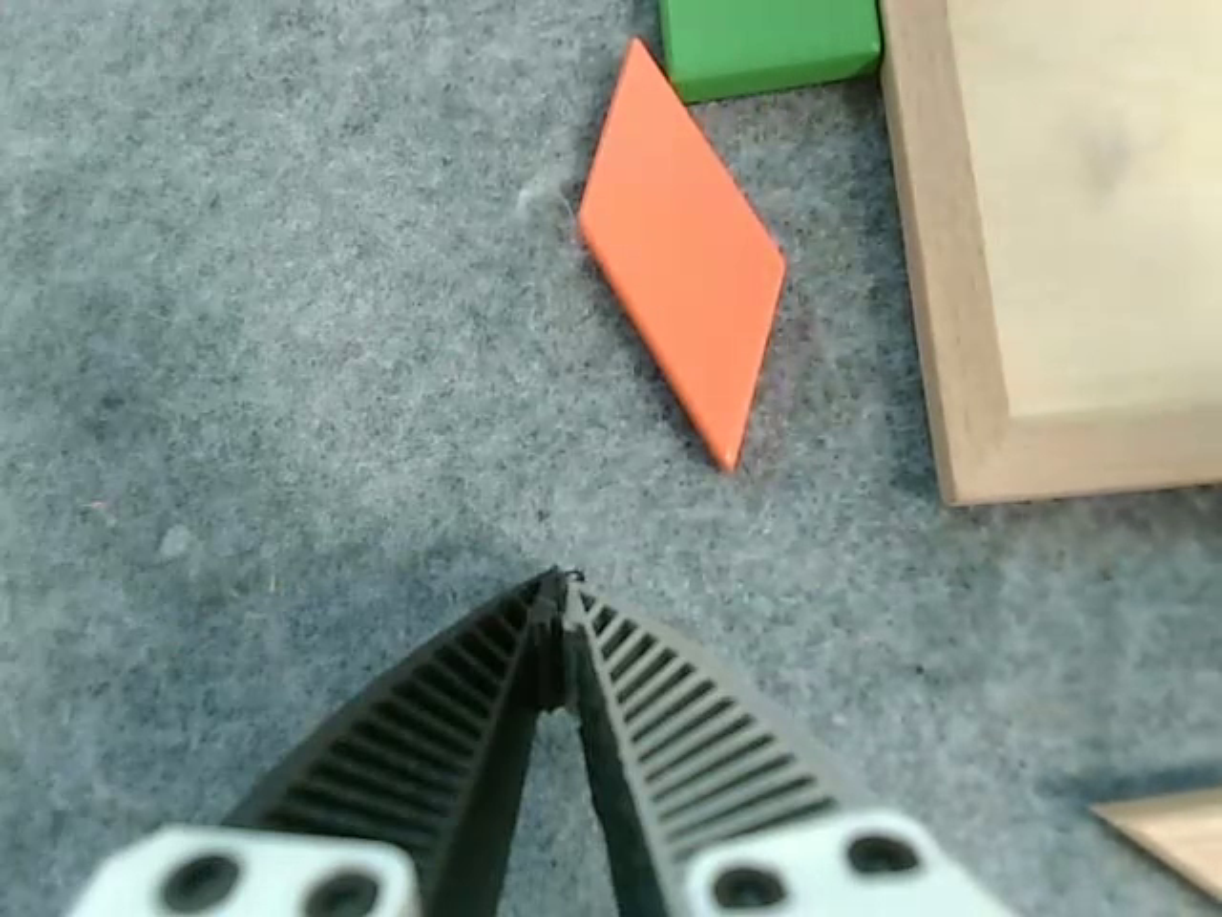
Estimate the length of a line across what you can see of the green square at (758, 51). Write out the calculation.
Actual size ≈ 3.5 cm
Edge pixels: (663, 51), (881, 51)
Size in pixels = 881 - 663 = 218 px
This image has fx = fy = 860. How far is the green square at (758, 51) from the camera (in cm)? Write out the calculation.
Distance = focal length · actual size / size in pixels = 860 · 3.5 / 218 = 13.8 cm
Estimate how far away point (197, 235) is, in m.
0.162
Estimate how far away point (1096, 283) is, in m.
0.133
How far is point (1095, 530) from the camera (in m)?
0.129
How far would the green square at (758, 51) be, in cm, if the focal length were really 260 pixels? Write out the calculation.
Distance = focal length · actual size / size in pixels = 260 · 3.5 / 218 = 4.2 cm
